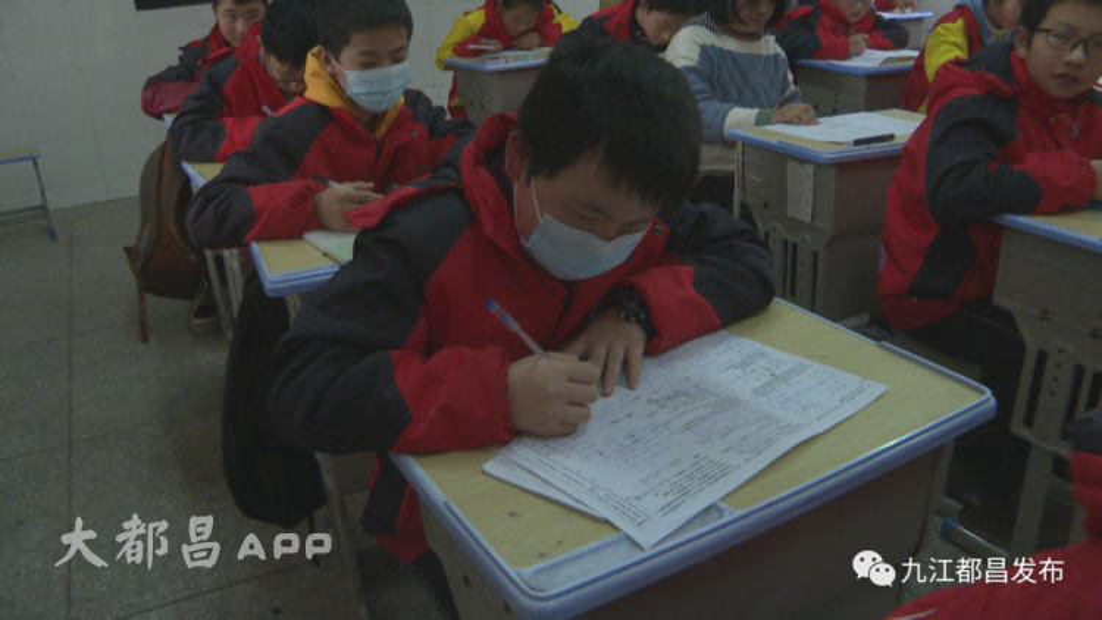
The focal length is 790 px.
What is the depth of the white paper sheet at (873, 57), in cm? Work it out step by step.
Opposite edges: (827, 61), (912, 61)
True size ≈ 36.7 cm
Size in pixels = 912 - 827 = 85 px
Distance from the camera = focal length * true size / size in pixels = 790 * 36.7 / 85 = 341.1 cm
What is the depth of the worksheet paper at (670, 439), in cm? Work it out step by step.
Opposite edges: (500, 458), (885, 388)
True size ≈ 40.4 cm
Size in pixels = sqrt((885 - 500)^2 + (458 - 388)^2) = 391 px
Distance from the camera = focal length * true size / size in pixels = 790 * 40.4 / 391 = 81.6 cm
